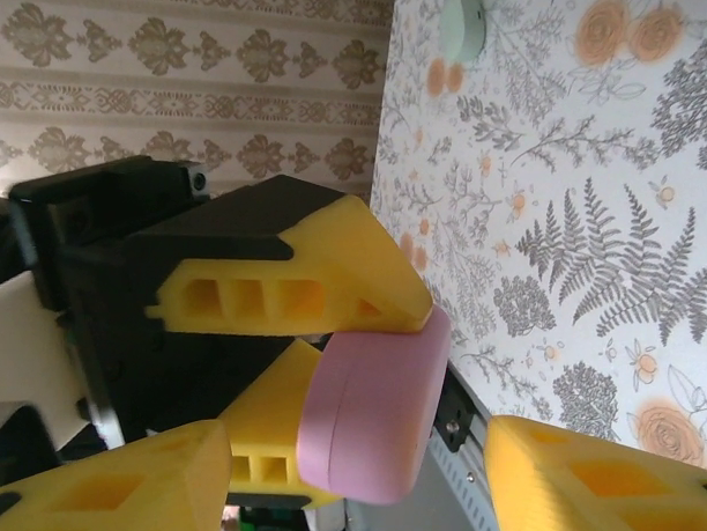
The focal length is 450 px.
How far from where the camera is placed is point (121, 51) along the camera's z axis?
22.53 inches

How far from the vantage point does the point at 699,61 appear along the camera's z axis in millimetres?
231

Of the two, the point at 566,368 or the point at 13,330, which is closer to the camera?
the point at 13,330

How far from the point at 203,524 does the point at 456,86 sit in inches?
17.76

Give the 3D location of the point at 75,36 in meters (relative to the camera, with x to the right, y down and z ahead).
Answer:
(-0.344, -0.283, 0.551)

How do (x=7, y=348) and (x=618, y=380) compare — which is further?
(x=618, y=380)

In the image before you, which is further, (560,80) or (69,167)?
(69,167)

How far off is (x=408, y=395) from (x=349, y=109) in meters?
0.655

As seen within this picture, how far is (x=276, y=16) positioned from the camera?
23.90 inches

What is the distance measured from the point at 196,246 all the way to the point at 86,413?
75 mm

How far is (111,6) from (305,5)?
243 millimetres

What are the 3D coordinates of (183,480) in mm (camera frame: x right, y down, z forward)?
(-27, 34, 70)

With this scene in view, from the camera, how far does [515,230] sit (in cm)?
37.6

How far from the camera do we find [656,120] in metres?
0.254

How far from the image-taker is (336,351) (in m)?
0.101

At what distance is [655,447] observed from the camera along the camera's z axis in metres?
0.266

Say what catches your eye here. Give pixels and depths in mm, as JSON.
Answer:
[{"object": "pink charging case", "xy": [372, 418], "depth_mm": 94}, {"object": "mint oval case", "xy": [464, 23], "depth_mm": 387}]

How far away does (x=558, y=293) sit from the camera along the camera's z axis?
33.4 centimetres
